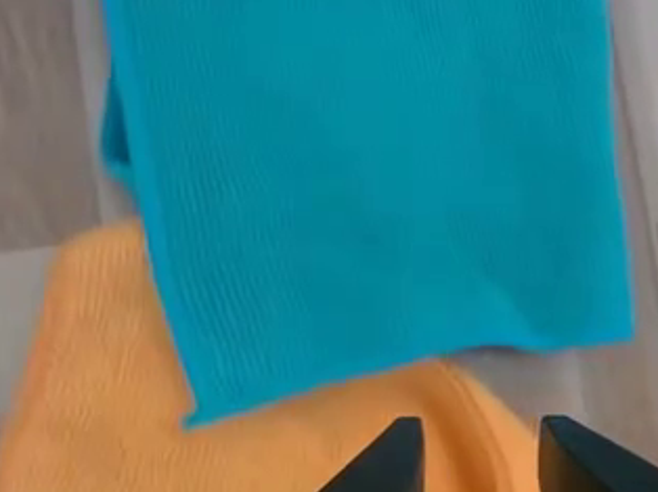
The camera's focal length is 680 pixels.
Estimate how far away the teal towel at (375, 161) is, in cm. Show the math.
Physical size ~ 13.8 cm
Edges: (129, 185), (611, 139)
Apparent size = sqrt((611 - 129)**2 + (185 - 139)**2) = 484 px
Distance from the camera = focal length * physical size / apparent size = 680 * 13.8 / 484 = 19.4 cm
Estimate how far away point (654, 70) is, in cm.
22.8
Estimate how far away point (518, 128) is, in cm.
20.4
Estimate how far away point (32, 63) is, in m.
0.18
